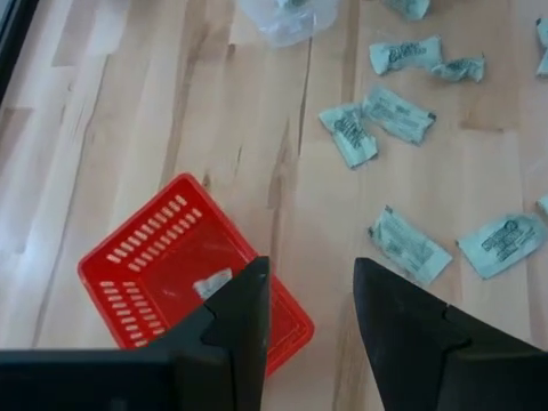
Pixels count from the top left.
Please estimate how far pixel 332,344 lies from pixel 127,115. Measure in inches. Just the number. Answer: 11.8
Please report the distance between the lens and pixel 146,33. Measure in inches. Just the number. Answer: 16.3
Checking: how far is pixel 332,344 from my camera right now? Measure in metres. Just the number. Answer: 0.274
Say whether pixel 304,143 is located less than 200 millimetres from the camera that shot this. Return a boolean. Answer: false
